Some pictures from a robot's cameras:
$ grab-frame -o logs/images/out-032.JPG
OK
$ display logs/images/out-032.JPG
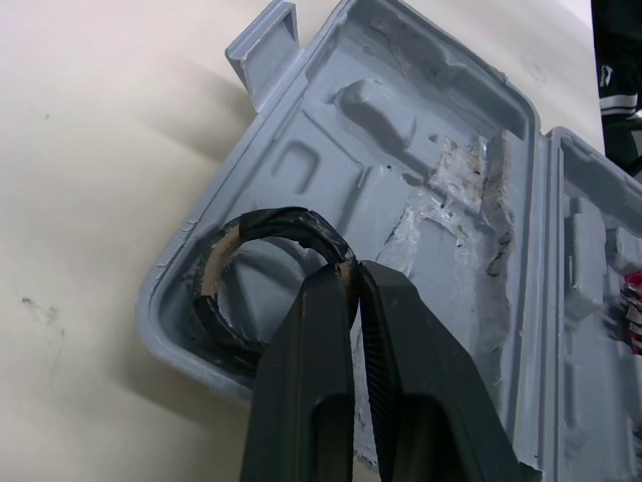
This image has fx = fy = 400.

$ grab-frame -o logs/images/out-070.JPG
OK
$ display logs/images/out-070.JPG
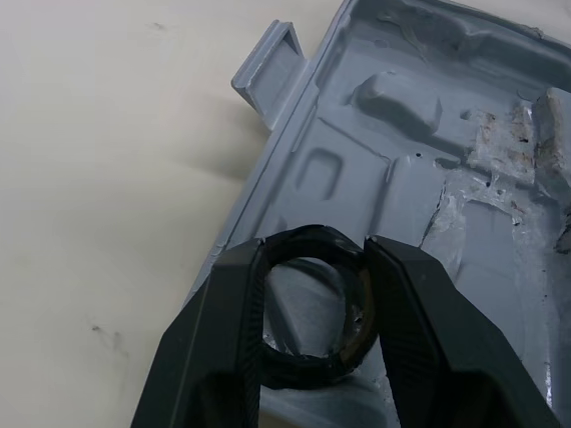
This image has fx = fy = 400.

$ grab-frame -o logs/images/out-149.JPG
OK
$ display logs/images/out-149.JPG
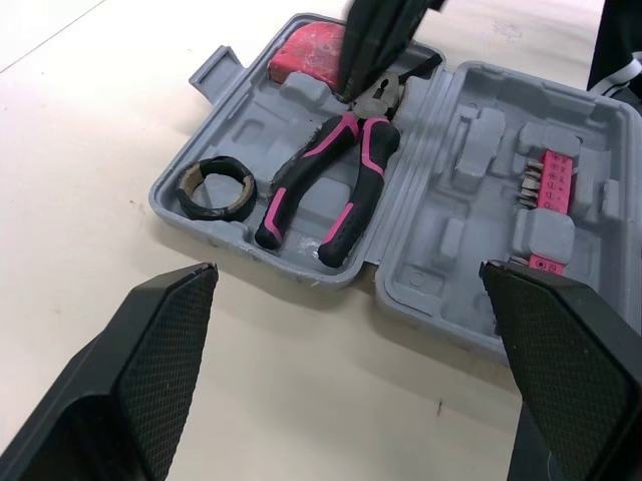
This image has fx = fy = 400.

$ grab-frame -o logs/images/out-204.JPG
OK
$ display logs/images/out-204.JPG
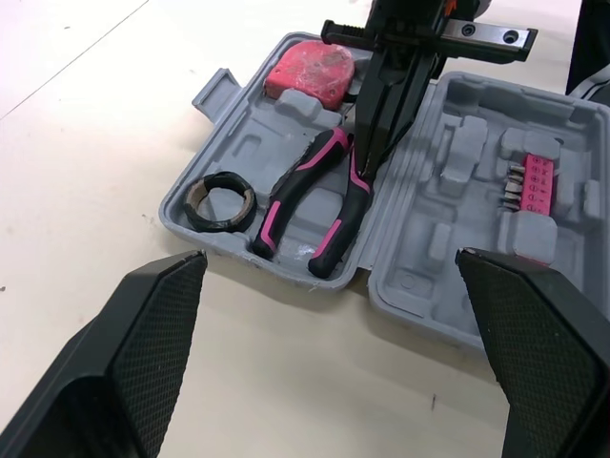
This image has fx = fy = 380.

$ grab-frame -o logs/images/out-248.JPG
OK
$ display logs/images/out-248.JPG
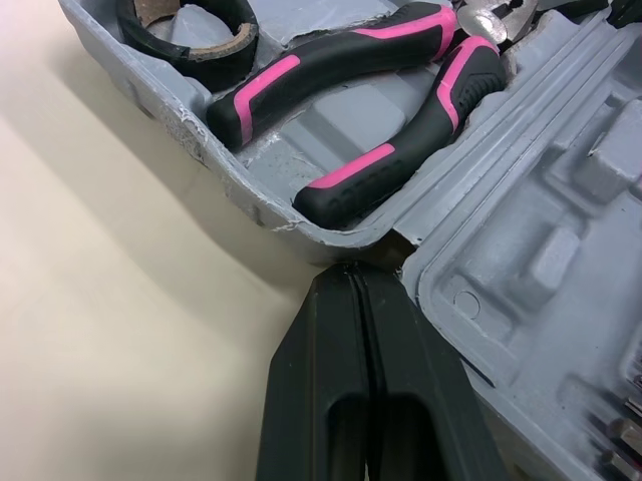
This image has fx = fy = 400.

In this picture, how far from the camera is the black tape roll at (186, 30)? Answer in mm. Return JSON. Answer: {"value_mm": 124}
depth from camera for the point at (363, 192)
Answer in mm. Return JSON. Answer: {"value_mm": 100}
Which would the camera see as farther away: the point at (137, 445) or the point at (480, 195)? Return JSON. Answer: {"value": "point at (480, 195)"}
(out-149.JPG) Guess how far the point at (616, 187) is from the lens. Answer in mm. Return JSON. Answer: {"value_mm": 217}
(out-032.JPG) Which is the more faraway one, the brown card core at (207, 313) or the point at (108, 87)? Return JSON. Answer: {"value": "point at (108, 87)"}
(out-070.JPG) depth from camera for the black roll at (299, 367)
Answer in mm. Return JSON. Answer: {"value_mm": 95}
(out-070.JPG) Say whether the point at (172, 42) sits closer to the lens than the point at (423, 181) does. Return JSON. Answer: {"value": false}
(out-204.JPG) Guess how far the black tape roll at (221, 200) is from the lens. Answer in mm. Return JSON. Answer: {"value_mm": 240}
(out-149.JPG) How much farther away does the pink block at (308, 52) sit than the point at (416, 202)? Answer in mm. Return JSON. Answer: {"value_mm": 61}
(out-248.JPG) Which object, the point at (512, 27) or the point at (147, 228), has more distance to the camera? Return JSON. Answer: {"value": "point at (512, 27)"}
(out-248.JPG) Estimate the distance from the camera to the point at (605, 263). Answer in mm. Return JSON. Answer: {"value_mm": 114}
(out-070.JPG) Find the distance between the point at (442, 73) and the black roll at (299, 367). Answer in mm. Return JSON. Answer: {"value_mm": 159}
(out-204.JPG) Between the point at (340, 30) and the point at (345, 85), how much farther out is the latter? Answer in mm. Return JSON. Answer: {"value_mm": 61}
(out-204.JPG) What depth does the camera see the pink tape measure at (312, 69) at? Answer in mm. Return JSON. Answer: {"value_mm": 285}
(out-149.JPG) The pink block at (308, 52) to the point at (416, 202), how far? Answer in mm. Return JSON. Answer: {"value_mm": 142}
